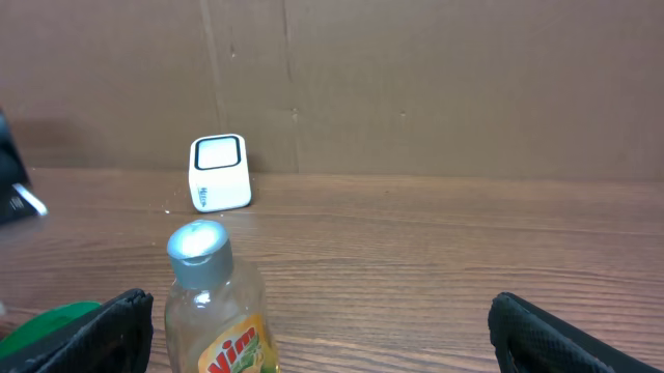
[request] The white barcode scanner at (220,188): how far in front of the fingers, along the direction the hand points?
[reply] 0.391 metres
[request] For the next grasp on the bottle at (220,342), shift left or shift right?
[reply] left
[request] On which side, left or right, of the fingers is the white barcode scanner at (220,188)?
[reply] left
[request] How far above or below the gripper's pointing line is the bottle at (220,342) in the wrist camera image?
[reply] down by 0.079 metres
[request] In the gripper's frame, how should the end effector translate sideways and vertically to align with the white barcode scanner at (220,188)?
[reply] left by 0.168 metres, down by 0.145 metres
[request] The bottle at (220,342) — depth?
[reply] 0.179 metres
